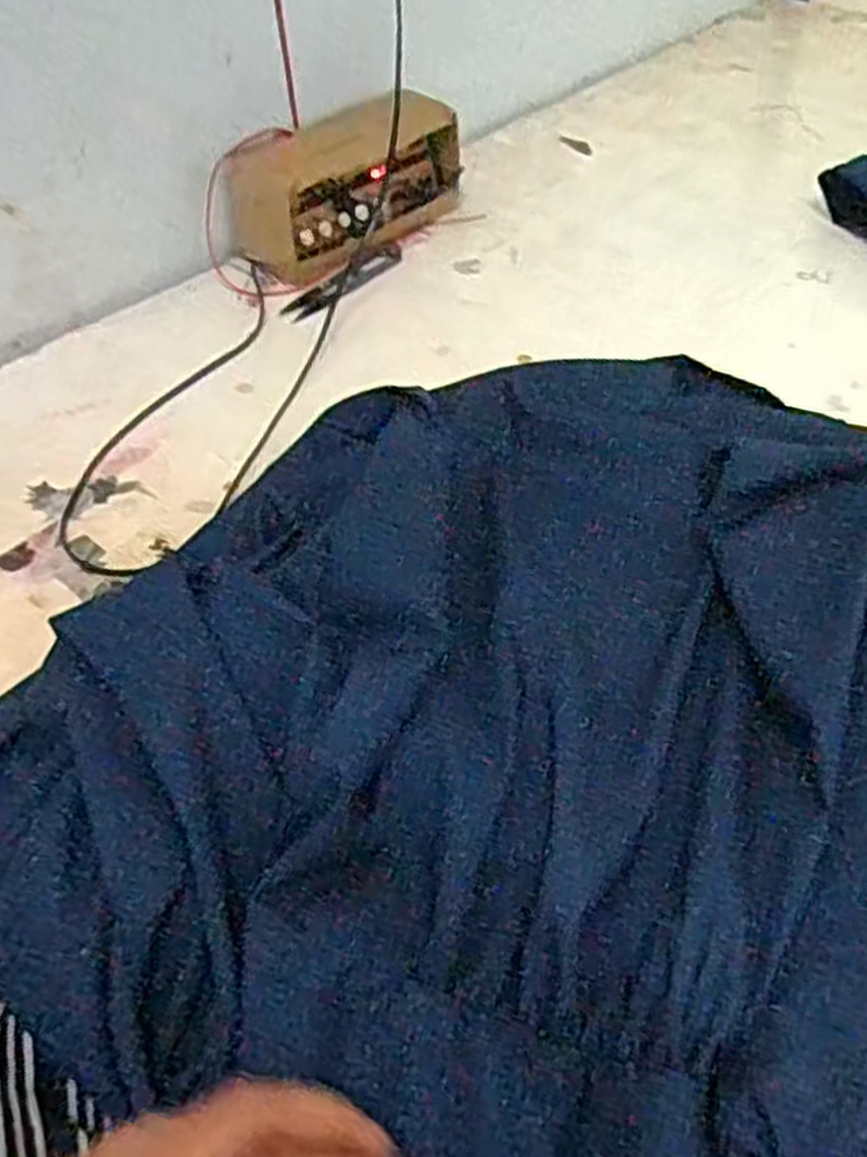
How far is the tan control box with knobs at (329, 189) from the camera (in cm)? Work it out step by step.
Edges: (229, 239), (459, 141)
True size ≈ 19.6 cm
Apparent size = √((459 - 229)² + (239 - 141)²) = 250 px
Focal length ≈ 920 px
Distance from the camera = focal length · true size / apparent size = 920 · 19.6 / 250 = 72.1 cm
